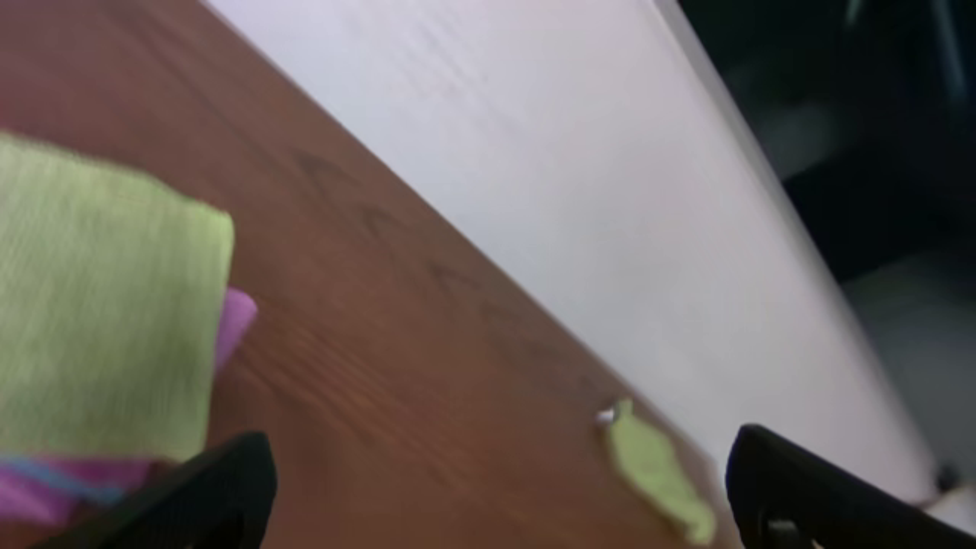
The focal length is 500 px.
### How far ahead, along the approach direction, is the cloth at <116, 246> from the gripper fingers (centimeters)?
15 centimeters.

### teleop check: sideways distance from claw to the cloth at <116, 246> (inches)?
7 inches left.

